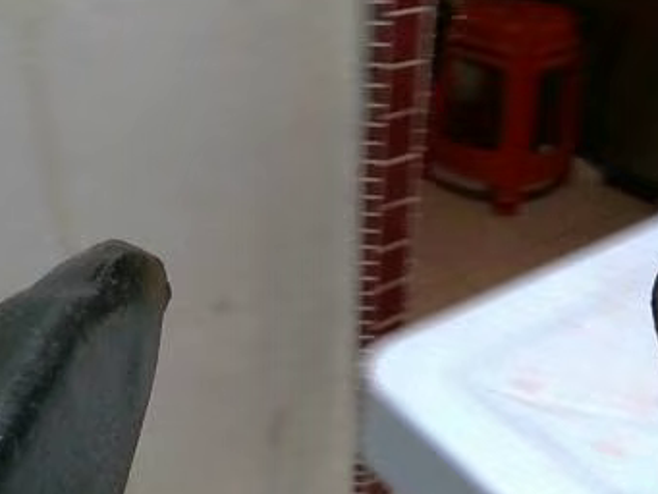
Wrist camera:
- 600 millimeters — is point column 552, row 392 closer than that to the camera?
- Yes
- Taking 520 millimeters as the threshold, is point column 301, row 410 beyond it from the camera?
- Yes
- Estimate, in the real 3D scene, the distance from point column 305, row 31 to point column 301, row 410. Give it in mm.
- 437 millimeters
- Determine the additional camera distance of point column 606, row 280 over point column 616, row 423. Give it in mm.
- 90 millimeters
